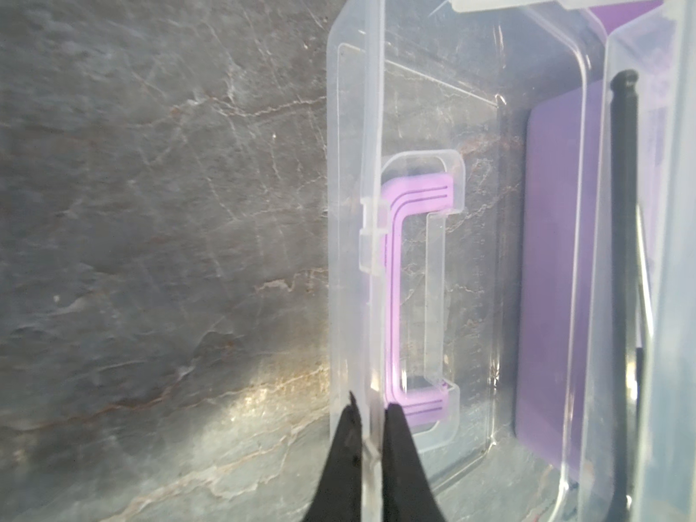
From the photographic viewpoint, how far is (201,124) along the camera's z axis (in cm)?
10.7

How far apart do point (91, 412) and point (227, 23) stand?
0.436 ft

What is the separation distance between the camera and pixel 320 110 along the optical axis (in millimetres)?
129

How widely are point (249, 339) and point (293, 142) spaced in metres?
0.078

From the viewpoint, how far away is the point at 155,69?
0.325 feet

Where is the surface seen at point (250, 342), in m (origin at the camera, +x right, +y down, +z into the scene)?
(-0.039, 0.031, 0.121)

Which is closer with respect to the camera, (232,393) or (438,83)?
(232,393)

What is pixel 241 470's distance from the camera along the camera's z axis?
12.3cm

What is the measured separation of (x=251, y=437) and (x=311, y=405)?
0.090ft

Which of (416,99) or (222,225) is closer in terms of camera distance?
(222,225)

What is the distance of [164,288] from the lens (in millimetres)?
105

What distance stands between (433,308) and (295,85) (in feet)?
0.404

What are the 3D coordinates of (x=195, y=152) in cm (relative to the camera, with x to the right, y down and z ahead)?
(-5.4, -3.6, 10.7)

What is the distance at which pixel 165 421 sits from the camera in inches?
4.25

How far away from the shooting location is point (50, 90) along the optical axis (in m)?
0.087

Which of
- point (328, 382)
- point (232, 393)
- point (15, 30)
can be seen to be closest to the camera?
point (15, 30)

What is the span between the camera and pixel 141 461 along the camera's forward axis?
10.5 cm
